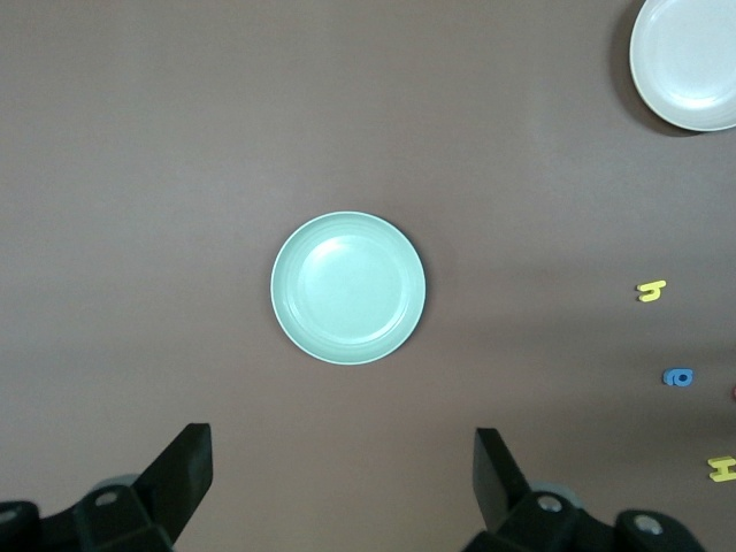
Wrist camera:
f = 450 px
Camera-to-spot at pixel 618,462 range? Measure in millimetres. The camera is separated from the spot at pixel 618,462 by 617 millimetres.
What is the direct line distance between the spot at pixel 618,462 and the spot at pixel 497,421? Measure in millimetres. Taking depth into account, the spot at pixel 618,462 and the spot at pixel 497,421 are 180 millimetres apart.
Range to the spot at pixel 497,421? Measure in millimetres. Seen from the camera, the spot at pixel 497,421 lies at a depth of 616 millimetres.
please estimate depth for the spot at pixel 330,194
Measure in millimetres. The z-distance from the camera to the spot at pixel 330,194 is 588 millimetres.
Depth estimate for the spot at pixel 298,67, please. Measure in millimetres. The depth of the spot at pixel 298,67 is 571 millimetres.
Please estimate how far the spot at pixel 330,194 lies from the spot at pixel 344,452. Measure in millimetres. The real-world distance between the spot at pixel 330,194 and the spot at pixel 344,452 is approximately 359 millimetres.
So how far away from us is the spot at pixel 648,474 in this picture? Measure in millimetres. Relative to the camera, the spot at pixel 648,474 sits at a depth of 618 millimetres.
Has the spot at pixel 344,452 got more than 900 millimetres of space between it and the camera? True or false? False.
